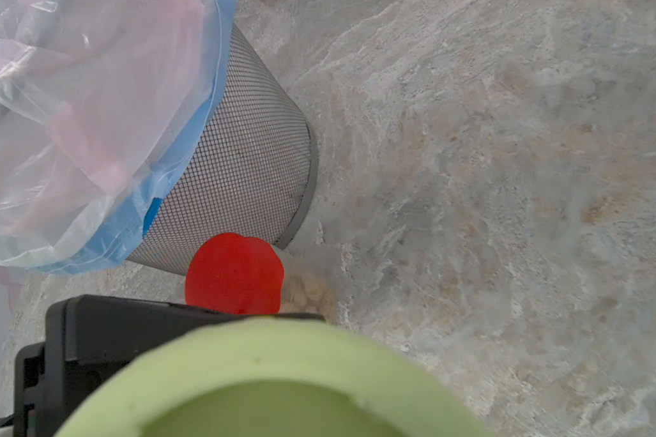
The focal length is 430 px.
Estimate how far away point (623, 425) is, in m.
0.264
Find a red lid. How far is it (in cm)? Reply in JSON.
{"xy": [236, 273], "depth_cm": 29.3}
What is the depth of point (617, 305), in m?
0.281
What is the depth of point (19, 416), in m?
0.136
